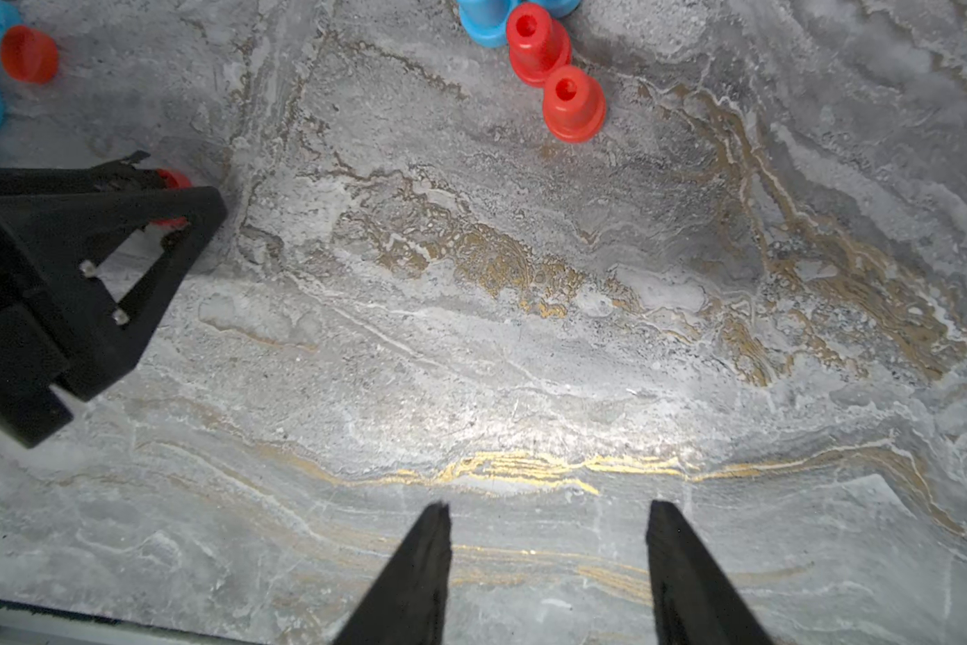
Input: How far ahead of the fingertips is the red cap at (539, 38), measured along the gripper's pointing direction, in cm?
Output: 12.6 centimeters
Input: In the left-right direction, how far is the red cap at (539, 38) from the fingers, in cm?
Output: Left 0.7 centimeters
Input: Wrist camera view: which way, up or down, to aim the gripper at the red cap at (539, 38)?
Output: Up
